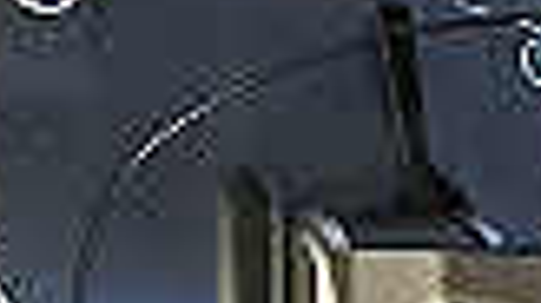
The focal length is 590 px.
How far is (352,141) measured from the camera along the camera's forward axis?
59.2 centimetres

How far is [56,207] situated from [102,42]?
135 mm

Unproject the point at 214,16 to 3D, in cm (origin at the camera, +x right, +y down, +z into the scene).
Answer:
(-4.8, -11.8, 52.5)

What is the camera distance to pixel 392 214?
48.1cm

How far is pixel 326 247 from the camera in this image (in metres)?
0.421

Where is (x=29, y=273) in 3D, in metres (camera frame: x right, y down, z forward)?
(-0.164, 0.084, 0.407)

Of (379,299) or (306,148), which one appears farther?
(306,148)

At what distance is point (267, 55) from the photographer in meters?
0.582

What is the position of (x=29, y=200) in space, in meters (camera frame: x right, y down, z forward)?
(-0.168, 0.035, 0.418)

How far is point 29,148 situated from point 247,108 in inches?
7.02

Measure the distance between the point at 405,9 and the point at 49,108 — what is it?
39.1 cm

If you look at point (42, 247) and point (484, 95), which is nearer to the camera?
point (42, 247)

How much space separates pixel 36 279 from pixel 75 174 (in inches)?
3.12

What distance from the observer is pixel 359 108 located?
61.0 centimetres

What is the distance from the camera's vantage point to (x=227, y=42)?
1.719ft

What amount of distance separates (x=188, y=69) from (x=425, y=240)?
238mm

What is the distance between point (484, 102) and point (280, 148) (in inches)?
10.05

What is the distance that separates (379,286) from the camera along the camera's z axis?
0.372 meters

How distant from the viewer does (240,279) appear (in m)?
0.461

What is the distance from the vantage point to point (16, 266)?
40.5 centimetres

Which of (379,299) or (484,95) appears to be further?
(484,95)
